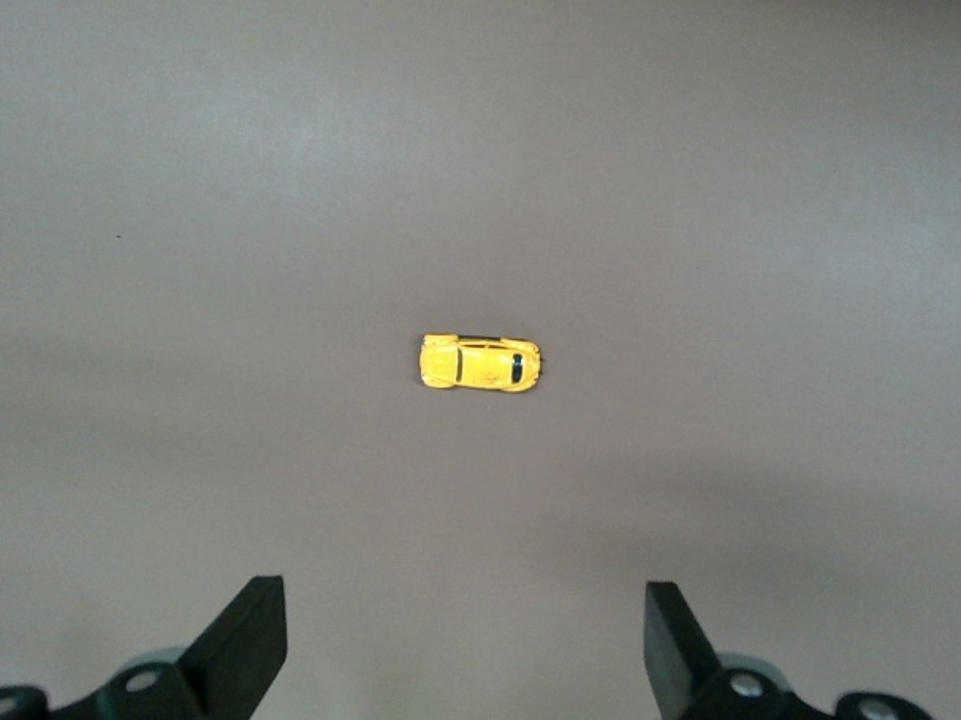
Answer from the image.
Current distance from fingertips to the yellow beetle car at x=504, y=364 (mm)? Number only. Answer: 371
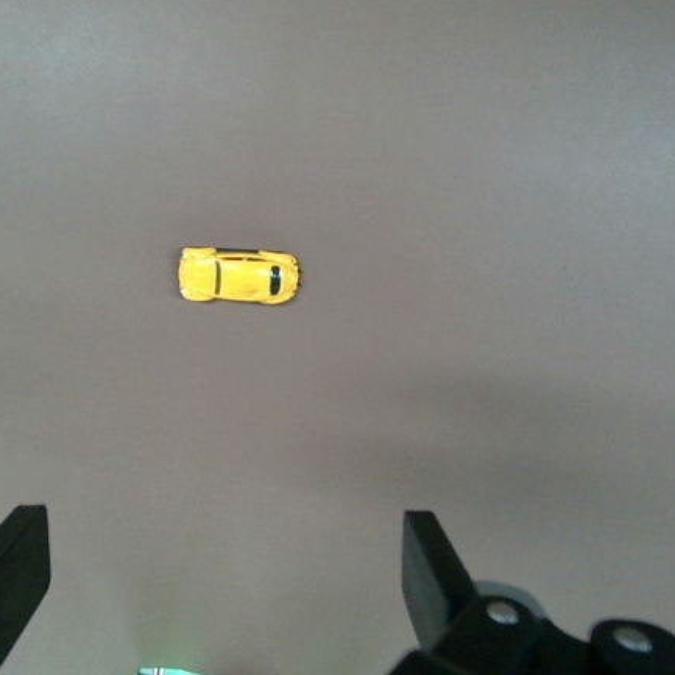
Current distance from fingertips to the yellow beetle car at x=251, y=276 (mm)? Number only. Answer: 367
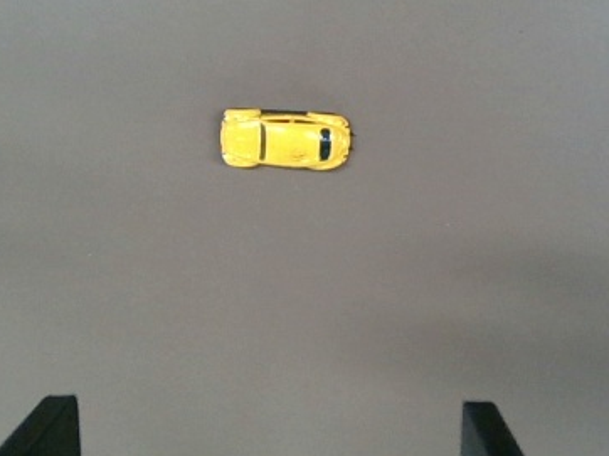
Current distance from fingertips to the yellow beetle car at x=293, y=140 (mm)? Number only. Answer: 366
